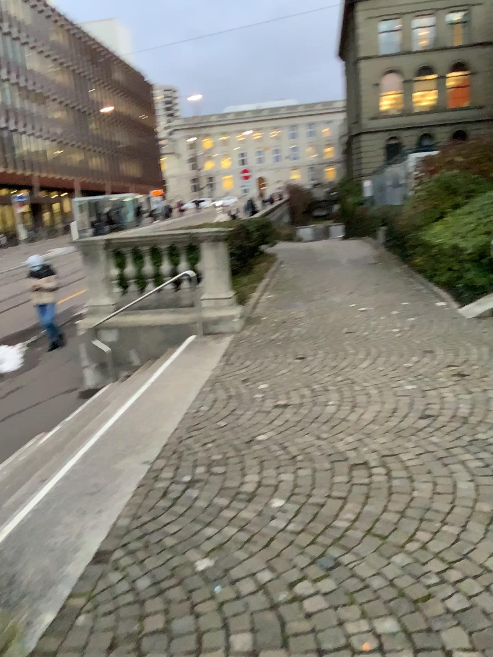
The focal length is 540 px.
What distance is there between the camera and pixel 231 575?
243cm

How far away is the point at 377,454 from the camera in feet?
11.2

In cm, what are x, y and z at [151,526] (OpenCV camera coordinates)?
(-50, 109, 289)

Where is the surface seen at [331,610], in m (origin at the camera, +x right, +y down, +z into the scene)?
(0.34, 1.14, 2.13)

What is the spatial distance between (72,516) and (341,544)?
59.9 inches

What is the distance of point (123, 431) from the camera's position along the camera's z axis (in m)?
4.24

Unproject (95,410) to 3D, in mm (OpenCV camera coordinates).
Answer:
(-1350, 803, 4875)

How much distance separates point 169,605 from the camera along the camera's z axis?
228 centimetres

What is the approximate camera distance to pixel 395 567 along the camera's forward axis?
2.34m

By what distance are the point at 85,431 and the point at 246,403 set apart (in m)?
1.34

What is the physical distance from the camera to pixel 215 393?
4.86 meters

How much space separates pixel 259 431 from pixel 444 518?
5.22 feet

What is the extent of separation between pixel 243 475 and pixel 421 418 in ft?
4.75

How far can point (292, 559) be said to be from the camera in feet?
8.16

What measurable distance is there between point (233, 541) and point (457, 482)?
4.24 ft

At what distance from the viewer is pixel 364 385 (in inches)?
188

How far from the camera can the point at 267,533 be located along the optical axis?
8.91ft
